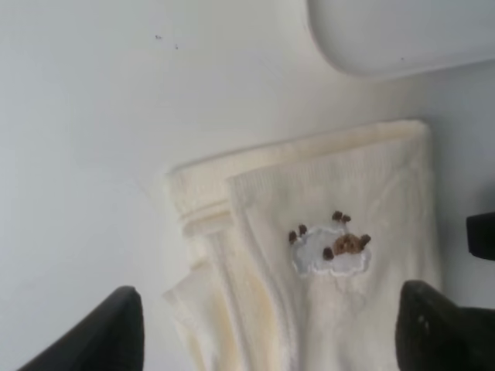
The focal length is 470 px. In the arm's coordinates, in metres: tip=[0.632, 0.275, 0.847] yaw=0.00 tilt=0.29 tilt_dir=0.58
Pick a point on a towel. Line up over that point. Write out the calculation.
Towel: pixel (310, 229)
Spot straight below the gripper: (201, 196)
Offset right in the picture ≈ 0.054 m
Offset up in the picture ≈ -0.020 m
Picture right, in the arm's axes = (cos(yaw), sin(yaw)) = (cos(0.00), sin(0.00)) = (1.000, 0.000)
Picture up, in the arm's axes = (-sin(yaw), cos(yaw)) = (0.000, 1.000)
Move = offset right × picture right + offset up × picture up = 0.054 × (1.000, 0.000) + (-0.020) × (0.000, 1.000) = (0.054, -0.020) m
Target = tip + move = (0.632, 0.275) + (0.054, -0.020) = (0.686, 0.255) m
Length of the move = √(0.054² + (-0.020)²) = 0.058 m
Already lined up (within 0.02 m)? 0.058 ≥ 0.02, so no
